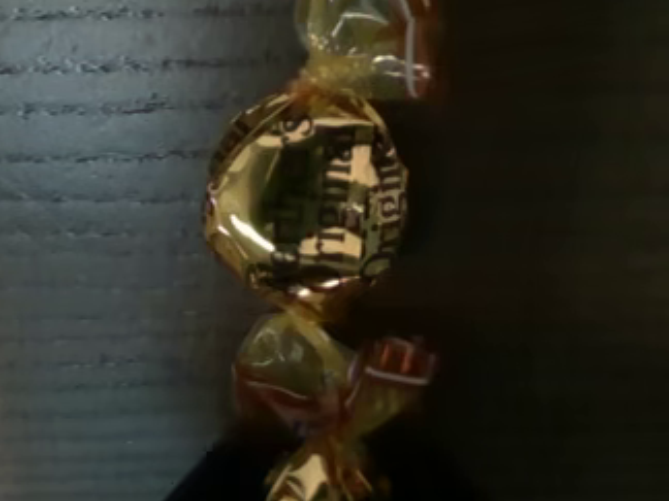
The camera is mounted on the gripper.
Range to pixel (139, 365) (meters)? No need to be exact. 0.09
What distance is pixel (126, 394) from the camera at (meters)? No need to be exact. 0.09
How far from the camera would you say pixel (461, 137) is (meters)? No need to be exact. 0.08
How far from the camera would you say pixel (201, 77) is (meters)? No need to be exact. 0.08
Estimate depth: pixel (77, 236). Report lengths in meters. No need to be exact. 0.09
